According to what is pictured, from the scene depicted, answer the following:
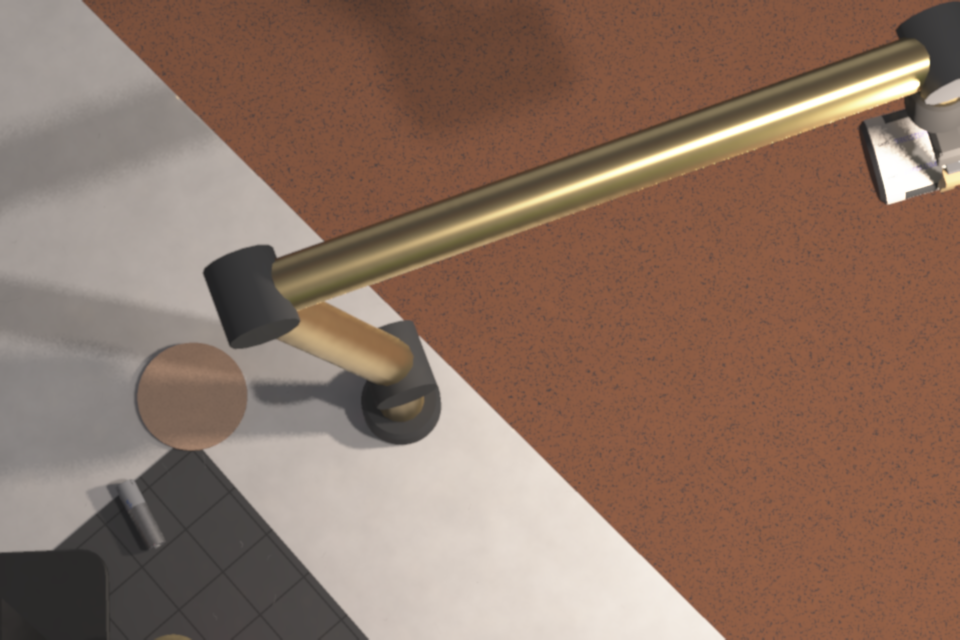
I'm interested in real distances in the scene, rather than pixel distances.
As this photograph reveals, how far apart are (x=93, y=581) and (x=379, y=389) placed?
35.1cm

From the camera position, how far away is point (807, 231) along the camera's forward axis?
3.825 m

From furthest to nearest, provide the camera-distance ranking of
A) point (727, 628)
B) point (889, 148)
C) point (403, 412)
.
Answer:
1. point (727, 628)
2. point (403, 412)
3. point (889, 148)

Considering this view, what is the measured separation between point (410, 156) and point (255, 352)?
0.992 meters

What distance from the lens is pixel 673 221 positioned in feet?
12.565

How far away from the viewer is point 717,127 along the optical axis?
2343mm

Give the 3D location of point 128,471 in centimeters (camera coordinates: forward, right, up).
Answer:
(286.9, -32.1, -13.8)

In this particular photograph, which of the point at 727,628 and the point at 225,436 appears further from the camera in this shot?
the point at 727,628

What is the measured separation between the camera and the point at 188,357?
2.887 metres

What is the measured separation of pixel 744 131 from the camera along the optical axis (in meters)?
2.346

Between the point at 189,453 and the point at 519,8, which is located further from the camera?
the point at 519,8

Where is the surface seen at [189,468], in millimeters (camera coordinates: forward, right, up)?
(2867, -265, -135)

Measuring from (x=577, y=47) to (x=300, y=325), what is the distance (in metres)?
1.565

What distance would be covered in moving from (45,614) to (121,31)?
1233 millimetres

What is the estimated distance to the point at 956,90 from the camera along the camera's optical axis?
238.5 cm

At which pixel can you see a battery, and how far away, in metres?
[140, 514], 2.839 metres

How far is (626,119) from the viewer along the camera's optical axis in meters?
3.860

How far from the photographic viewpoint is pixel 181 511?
2858mm
